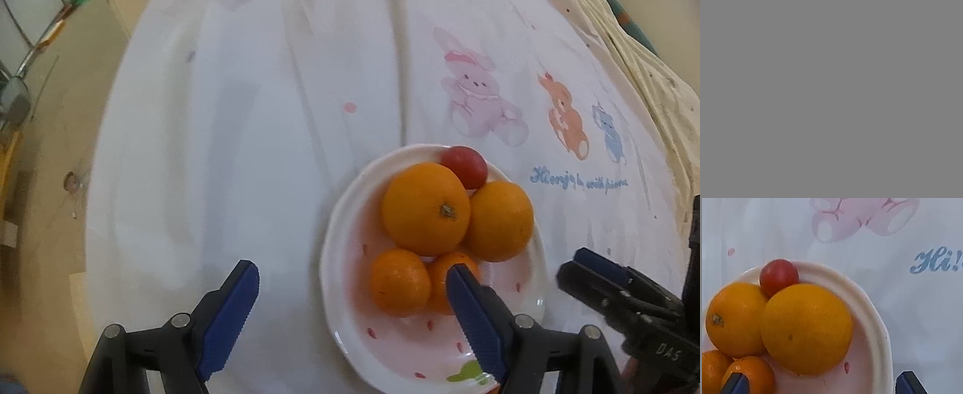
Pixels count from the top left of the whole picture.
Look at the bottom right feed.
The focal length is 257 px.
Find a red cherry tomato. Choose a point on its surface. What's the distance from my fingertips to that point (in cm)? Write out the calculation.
Where the fingertips would meet: pixel (824, 380), depth ~ 12.9 cm
Red cherry tomato: pixel (780, 277), depth ~ 19.1 cm
Forward = object depth - fingertip depth = 19.1 - 12.9 = 6.2 cm
Right of the fingertips ~ -3.3 cm
Down from the fingertips ~ -6.1 cm
Distance = sqrt(forward**2 + right**2 + down**2) = sqrt(6.2**2 + (-3.3)**2 + (-6.1)**2) = 9.3 cm
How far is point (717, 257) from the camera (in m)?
0.276
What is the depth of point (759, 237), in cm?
26.1
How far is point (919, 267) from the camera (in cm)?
17.9
